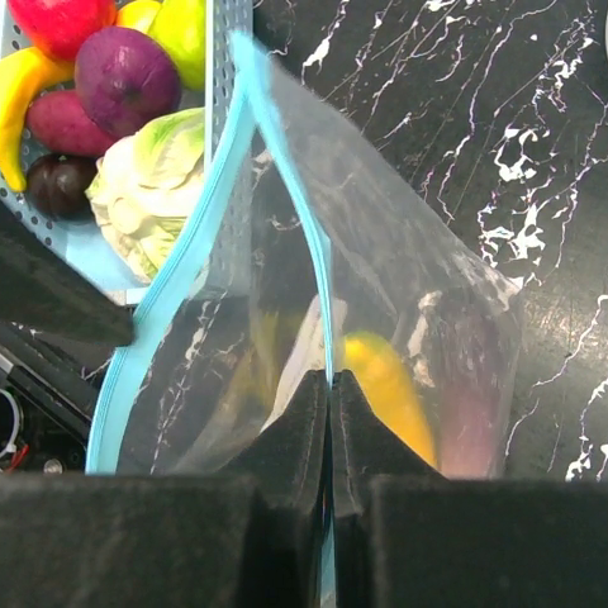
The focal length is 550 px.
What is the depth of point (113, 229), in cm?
42.3
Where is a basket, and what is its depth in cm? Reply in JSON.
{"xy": [69, 237], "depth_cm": 50.8}
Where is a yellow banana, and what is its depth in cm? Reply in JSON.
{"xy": [24, 72], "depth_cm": 43.7}
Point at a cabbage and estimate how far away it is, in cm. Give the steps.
Position in the image: (143, 193)
Edges: (112, 247), (184, 110)
Apparent size = sqrt((184 - 112)^2 + (247 - 110)^2) = 155 px
Physical size: about 12.0 cm
Distance from the camera = focal length * physical size / apparent size = 550 * 12.0 / 155 = 42.6 cm
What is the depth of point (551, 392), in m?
0.36
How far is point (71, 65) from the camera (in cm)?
45.3
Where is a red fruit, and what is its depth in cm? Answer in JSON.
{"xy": [61, 28], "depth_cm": 41.8}
